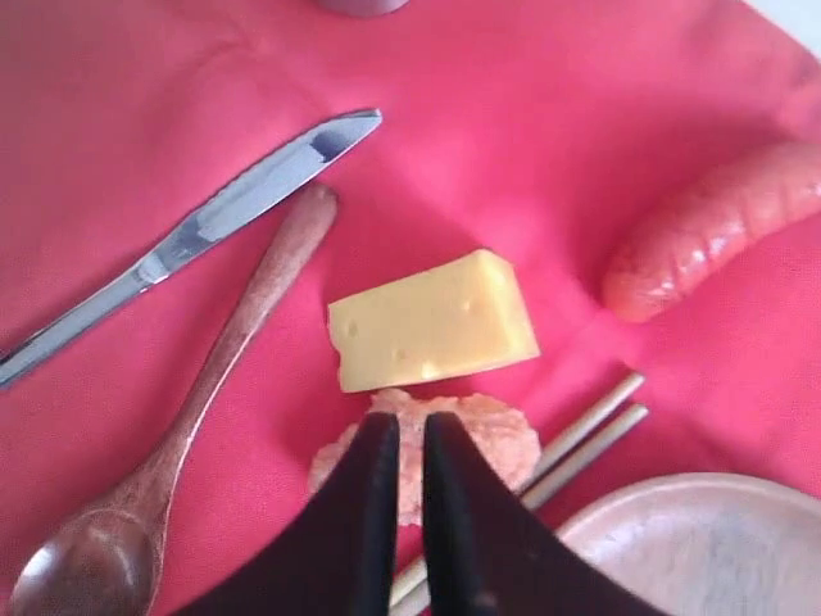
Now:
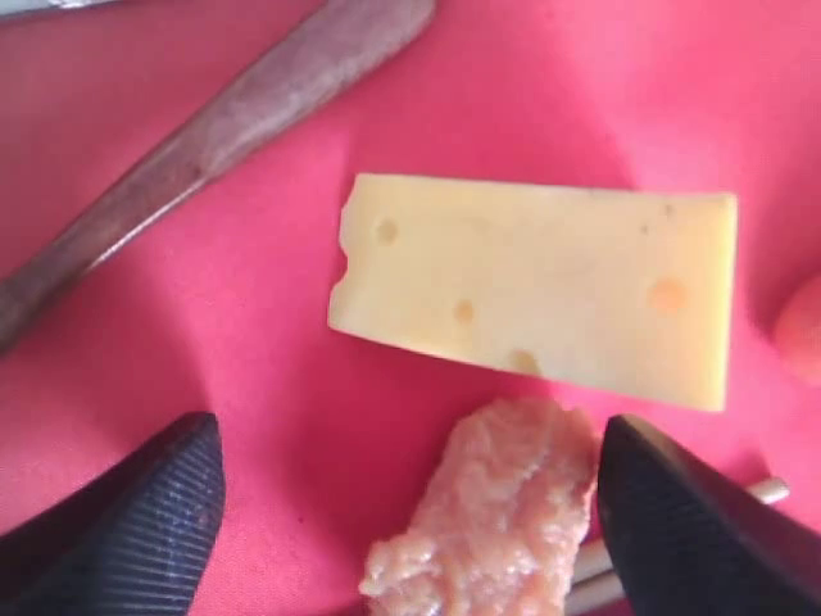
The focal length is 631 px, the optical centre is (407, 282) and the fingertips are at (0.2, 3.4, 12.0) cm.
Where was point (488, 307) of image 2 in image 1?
[411, 348]
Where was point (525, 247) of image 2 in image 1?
[415, 310]
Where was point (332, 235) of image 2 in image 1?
[327, 342]
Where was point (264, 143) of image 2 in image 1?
[272, 308]
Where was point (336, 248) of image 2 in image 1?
[332, 349]
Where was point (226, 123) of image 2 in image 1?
[249, 306]
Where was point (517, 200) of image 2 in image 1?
[403, 288]
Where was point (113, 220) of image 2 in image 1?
[211, 376]
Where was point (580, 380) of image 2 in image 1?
[466, 368]
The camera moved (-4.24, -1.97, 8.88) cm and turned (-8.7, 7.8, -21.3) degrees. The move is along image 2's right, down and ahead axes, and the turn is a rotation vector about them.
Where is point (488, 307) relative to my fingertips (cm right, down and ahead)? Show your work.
In image 1: (411, 348)
Lens distortion: small
Corrected for the turn = (411, 348) rotated by (8.7, -7.8, 21.3) degrees = (320, 235)
Shift in x = 320 − 488 = -168 px
Pixels from centre = 320 − 407 = -87 px
Depth = (focal length × move right − pixels from centre × move ahead) ÷ shift = (631 × (-4.24) − (-87) × 8.88) ÷ (-168) = (-2675.44 − (-772.56)) ÷ (-168) = -1902.88 ÷ (-168) = 11.3 cm
Right of the camera = (x − centre x) × depth ÷ focal length = (488 − 407) × 11.3 ÷ 631 = 1.5 cm
Down from the camera = (y − centre y) × depth ÷ focal length = (307 − 282) × 11.3 ÷ 631 = 0.4 cm
From the fingertips = (right, down, depth) − fingertips = (1.5, 0.4, 11.3) − (0.2, 3.4, 12.0) = (1.3, -3.0, -0.7) cm
Is that point where the fingertips would close? no
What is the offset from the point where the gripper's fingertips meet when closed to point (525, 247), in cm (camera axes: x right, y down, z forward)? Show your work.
In image 1: (415, 310)
Lens distortion: small
Corrected for the turn = (415, 310) rotated by (8.7, -7.8, 21.3) degrees = (337, 201)
Shift in x = 337 − 525 = -188 px
Pixels from centre = 337 − 407 = -70 px
Depth = (focal length × move right − pixels from centre × move ahead) ÷ shift = (631 × (-4.24) − (-70) × 8.88) ÷ (-188) = (-2675.44 − (-621.6)) ÷ (-188) = -2053.84 ÷ (-188) = 10.9 cm
Right of the camera = (x − centre x) × depth ÷ focal length = (525 − 407) × 10.9 ÷ 631 = 2.0 cm
Down from the camera = (y − centre y) × depth ÷ focal length = (247 − 282) × 10.9 ÷ 631 = -0.6 cm
From the fingertips = (right, down, depth) − fingertips = (2.0, -0.6, 10.9) − (0.2, 3.4, 12.0) = (1.8, -4.0, -1.1) cm
Is that point where the fingertips would close? no
